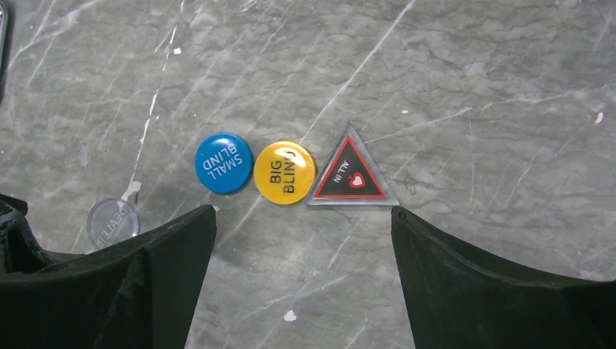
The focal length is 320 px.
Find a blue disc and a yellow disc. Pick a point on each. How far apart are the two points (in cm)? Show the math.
Blue disc: at (223, 158), depth ≈ 25.7 cm
Yellow disc: at (285, 167), depth ≈ 24.8 cm
Gap across the image ≈ 5.2 cm
Depth gap = 25.7 - 24.8 = 0.9 cm
Straight-line distance = √(gap across the image² + depth gap²) = √(5.2² + 0.9²) = 5.3 cm
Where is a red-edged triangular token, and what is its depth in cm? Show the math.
Position in the image: (349, 185)
Edge pixels: (326, 162), (397, 202)
Span in the image = √((397 - 326)² + (202 - 162)²) = 81 px
Real span ≈ 6.1 cm
Distance = focal length · real span / span in the image = 320 · 6.1 / 81 = 24.1 cm
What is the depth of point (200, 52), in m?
0.272
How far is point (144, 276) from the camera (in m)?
0.088
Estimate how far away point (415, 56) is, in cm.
23.8
